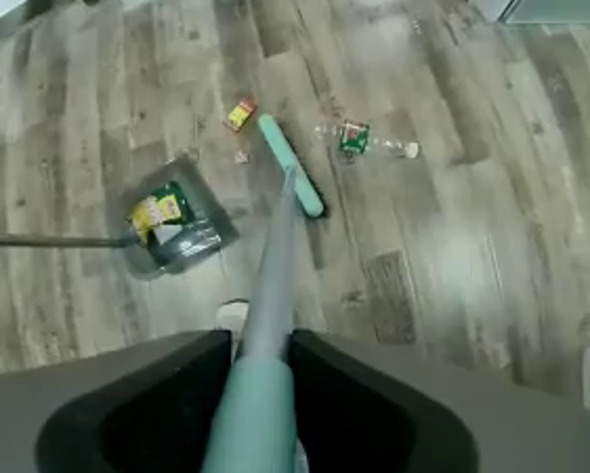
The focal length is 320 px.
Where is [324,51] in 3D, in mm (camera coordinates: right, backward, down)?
(86, -751, -483)

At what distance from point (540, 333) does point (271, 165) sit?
80.3 cm

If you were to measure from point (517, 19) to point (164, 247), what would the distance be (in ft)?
3.846

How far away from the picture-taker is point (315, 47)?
0.753 m

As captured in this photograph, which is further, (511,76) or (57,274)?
(57,274)

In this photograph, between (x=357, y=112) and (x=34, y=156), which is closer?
(x=357, y=112)

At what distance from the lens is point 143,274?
30.81 inches

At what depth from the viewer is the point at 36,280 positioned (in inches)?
31.96

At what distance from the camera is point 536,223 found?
0.712 m

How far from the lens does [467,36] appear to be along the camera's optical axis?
0.723 m

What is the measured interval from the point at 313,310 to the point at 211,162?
440 millimetres

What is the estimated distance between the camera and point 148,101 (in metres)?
0.788

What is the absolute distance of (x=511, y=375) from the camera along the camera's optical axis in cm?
71.6

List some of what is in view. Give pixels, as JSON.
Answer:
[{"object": "teal broom handle", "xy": [265, 326]}]

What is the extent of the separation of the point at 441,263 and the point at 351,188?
0.910 ft

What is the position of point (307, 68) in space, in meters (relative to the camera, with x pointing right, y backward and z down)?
(0.039, -0.754, -0.434)

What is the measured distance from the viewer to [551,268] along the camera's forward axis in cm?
70.9
